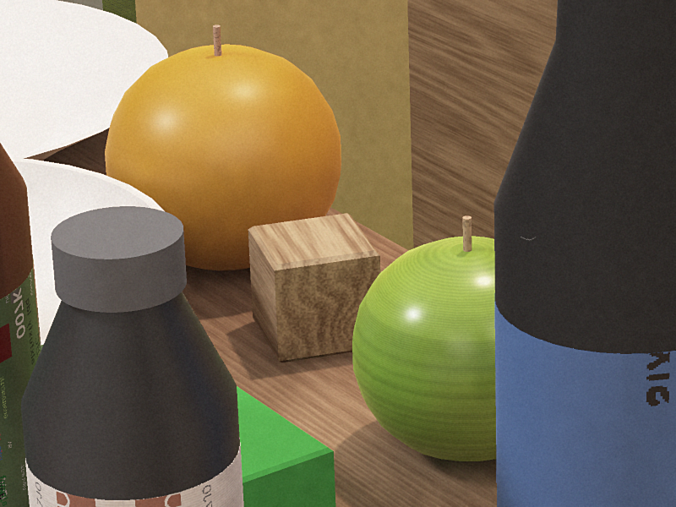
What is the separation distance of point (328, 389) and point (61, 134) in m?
0.23

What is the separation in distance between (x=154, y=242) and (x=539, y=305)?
8.7 centimetres

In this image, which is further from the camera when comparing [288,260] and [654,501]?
[288,260]

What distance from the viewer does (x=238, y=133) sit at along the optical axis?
87.3cm

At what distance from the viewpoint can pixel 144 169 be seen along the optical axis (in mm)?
880

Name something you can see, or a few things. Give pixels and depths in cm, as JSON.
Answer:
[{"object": "bottle", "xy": [128, 376], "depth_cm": 59.9}]

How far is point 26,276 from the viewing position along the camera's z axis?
2.097 ft

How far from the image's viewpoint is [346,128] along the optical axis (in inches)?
81.53

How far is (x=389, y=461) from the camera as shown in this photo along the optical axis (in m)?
0.79

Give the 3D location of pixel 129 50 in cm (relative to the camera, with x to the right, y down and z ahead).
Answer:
(-8.3, -8.1, 106.5)

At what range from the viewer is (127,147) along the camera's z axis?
0.89 meters

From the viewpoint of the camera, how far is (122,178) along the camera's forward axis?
0.89 metres

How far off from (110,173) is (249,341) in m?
0.08

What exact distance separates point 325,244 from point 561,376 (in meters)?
0.26

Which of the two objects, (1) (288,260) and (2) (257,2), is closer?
(1) (288,260)

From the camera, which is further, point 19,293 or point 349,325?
point 349,325

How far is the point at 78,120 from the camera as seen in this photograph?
3.382 ft

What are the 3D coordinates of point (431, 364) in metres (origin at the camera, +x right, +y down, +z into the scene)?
(0.026, 0.031, 0.751)
